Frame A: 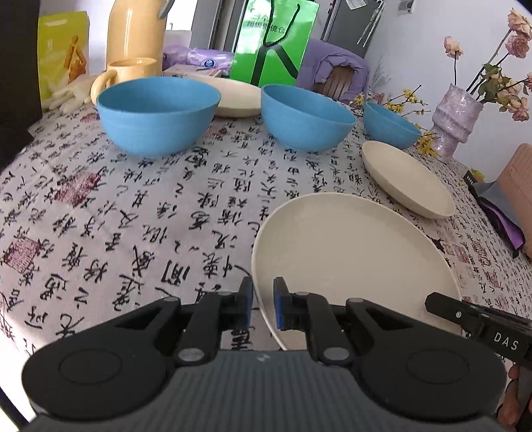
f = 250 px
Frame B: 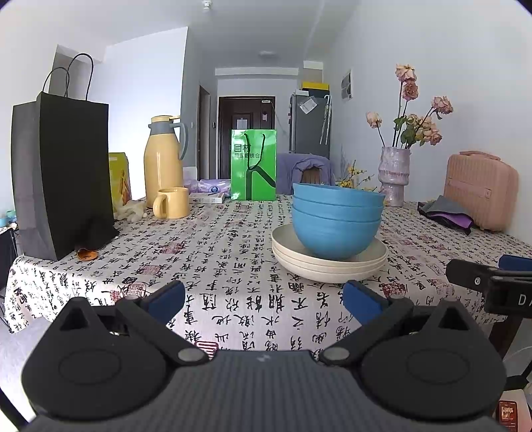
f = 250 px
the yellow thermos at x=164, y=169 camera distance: 75.5 cm
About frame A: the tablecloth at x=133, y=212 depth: 20.2 cm
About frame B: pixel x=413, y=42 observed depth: 103.2 cm
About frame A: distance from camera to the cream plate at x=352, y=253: 21.8 cm
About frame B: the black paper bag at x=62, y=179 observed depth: 36.9 cm
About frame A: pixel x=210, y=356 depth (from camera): 5.8 cm
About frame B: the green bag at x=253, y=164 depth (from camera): 92.0 cm
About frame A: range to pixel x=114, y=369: 4.5 cm
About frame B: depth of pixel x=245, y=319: 30.9 cm
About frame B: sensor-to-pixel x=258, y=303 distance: 31.1 cm
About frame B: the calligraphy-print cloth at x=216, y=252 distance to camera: 45.4 cm
